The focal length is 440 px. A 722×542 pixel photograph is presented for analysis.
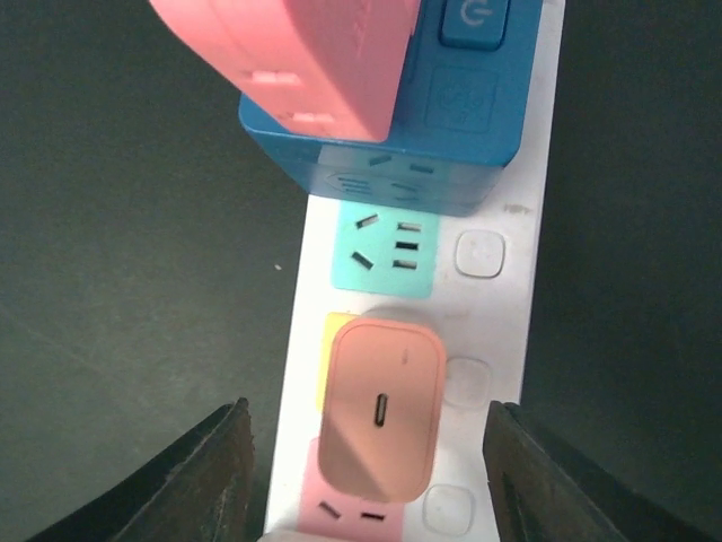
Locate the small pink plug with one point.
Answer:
[378, 413]

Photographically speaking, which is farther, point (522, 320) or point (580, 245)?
point (580, 245)

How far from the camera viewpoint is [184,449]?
2.74 inches

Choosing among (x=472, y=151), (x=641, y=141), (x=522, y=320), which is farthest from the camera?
(x=641, y=141)

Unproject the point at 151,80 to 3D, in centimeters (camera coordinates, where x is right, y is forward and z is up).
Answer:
(-9.0, 19.2, 8.4)

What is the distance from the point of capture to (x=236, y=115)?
0.187 m

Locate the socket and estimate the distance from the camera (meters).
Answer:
[385,251], 0.149 meters

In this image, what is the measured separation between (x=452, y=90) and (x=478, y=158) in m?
0.015

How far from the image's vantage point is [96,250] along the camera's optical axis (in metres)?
0.192

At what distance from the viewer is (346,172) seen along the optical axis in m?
0.111

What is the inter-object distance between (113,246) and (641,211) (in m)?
0.216

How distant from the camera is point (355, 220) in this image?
0.494 ft

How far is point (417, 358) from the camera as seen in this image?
4.07 inches

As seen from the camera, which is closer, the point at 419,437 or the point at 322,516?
the point at 419,437

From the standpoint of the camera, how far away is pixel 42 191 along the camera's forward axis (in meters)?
0.196

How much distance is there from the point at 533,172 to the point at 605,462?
0.112 m

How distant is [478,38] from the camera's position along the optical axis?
8.6 centimetres

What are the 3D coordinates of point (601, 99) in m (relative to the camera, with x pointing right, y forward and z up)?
(0.096, 0.170, 0.067)

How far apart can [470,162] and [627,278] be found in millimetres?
114
